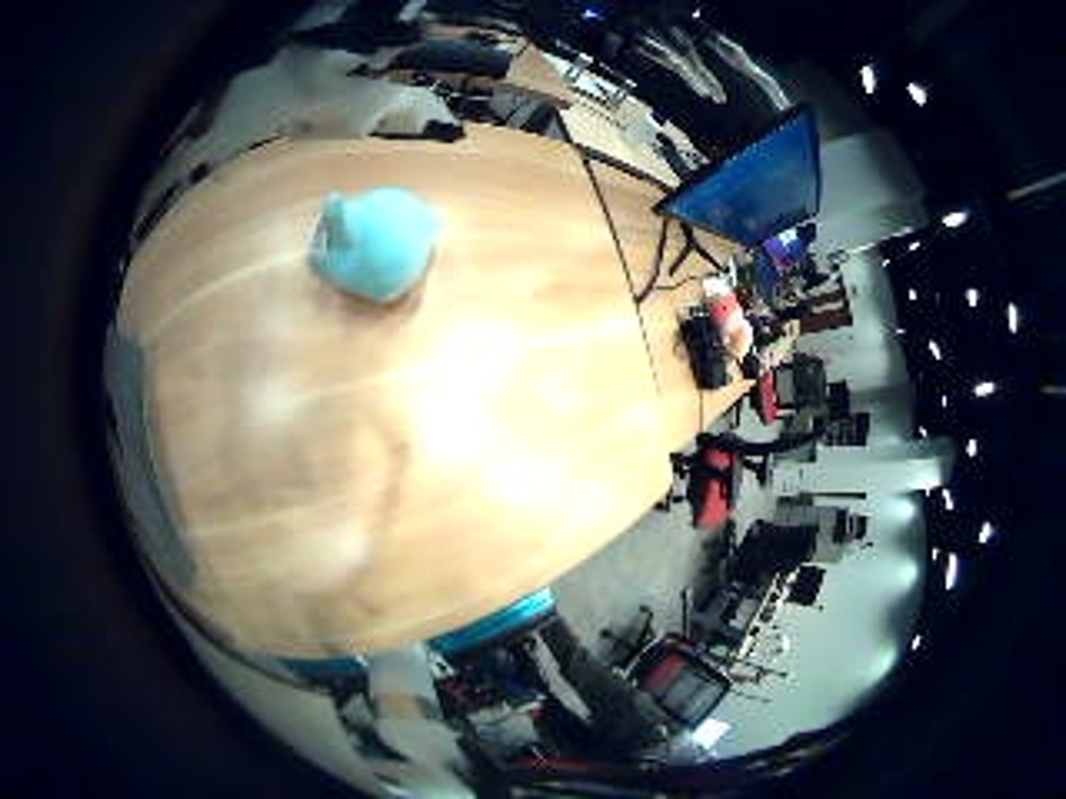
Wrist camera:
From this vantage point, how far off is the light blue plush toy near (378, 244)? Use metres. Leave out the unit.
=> 0.162
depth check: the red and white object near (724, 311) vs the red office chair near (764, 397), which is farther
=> red office chair
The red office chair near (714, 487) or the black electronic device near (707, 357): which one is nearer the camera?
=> black electronic device
